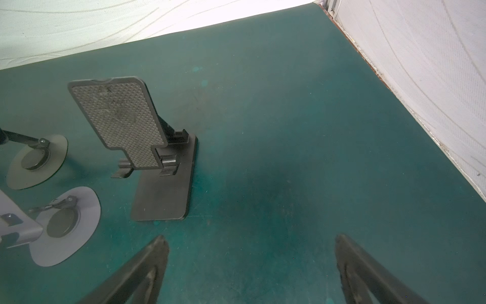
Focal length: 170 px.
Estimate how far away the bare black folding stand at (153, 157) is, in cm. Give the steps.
True size ≈ 15.4 cm
Opposite edges: (115, 78), (183, 217)
Size in pixels = √((183 − 115)² + (217 − 78)²) = 155 px
Depth = focal length × true size ÷ size in pixels = 170 × 15.4 ÷ 155 = 16.9 cm
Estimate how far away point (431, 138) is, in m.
0.240
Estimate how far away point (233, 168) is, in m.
0.239
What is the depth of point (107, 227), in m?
0.214
